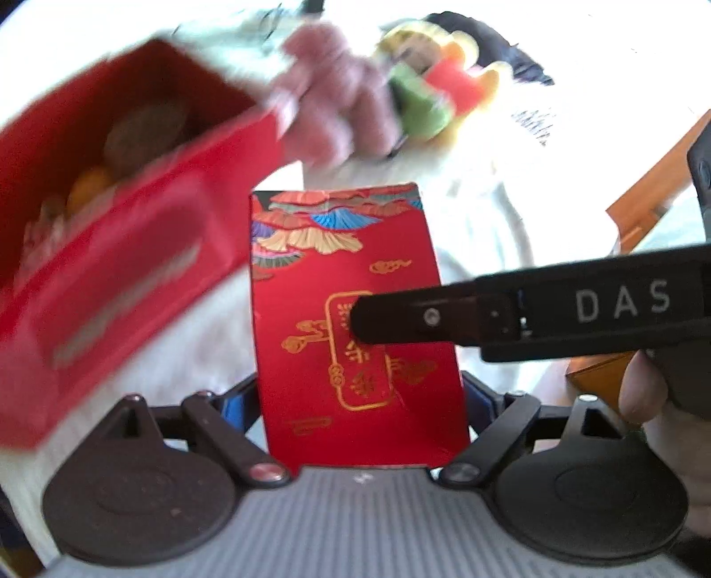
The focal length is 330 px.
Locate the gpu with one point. I can't see the gpu here.
